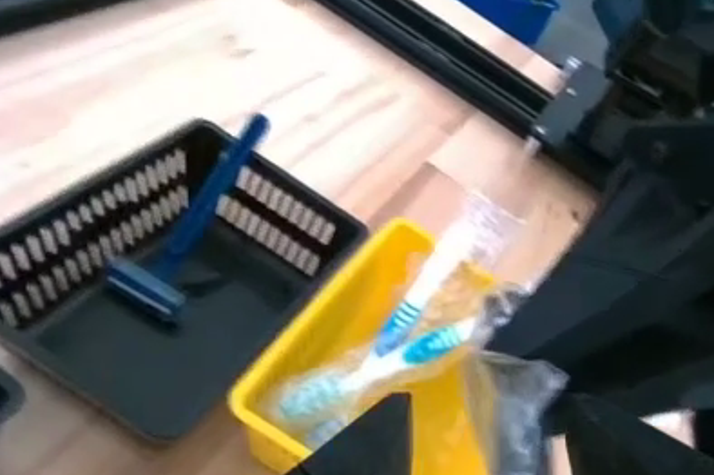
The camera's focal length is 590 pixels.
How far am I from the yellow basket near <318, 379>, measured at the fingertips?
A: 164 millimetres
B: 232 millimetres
A
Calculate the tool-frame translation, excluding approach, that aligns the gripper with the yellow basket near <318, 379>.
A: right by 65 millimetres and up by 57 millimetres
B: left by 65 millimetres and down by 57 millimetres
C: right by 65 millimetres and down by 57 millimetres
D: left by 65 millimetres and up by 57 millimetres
B
